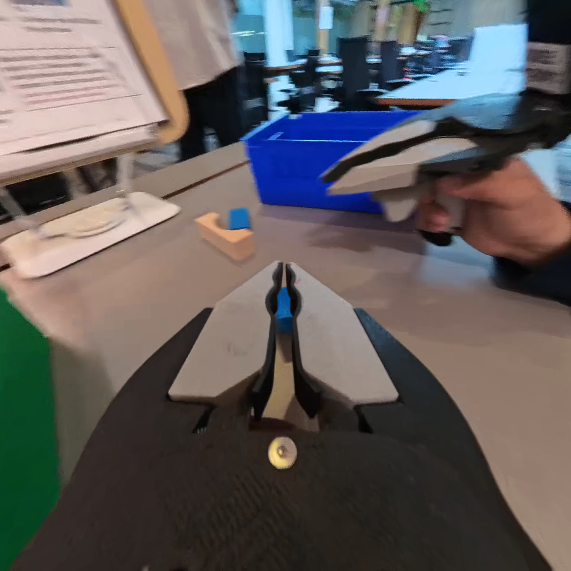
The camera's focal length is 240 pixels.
> Please report the distance between the lens and point (x=15, y=378). I need it in cm. Roughly is fine. Write numbers in words.
Sixteen centimetres.
> Looking at this photo, what's the depth of point (x=79, y=348)? I need it in cm. Roughly is fine. Write numbers in words.
Twenty-two centimetres.
> Say which is nearer to the lens: point (x=146, y=223) or point (x=303, y=256).
Point (x=303, y=256).
> From the camera, how far is point (x=489, y=73)? I need it in cm. Roughly is fine. Write numbers in words.
Two hundred twelve centimetres.
> What's the as-the-crow-flies distance from point (x=20, y=287) to point (x=303, y=256)? I need it in cm. Roughly is fine. Write numbers in words.
Thirty-five centimetres.
> How far off is point (x=95, y=121) from whoever took this picture? I need it in cm. Roughly is fine. Write numbers in words.
Twenty-eight centimetres.
> I want to know how far point (x=20, y=287) is from the camera. I need it in cm. Roughly is fine. Write numbers in words.
Twenty-nine centimetres.
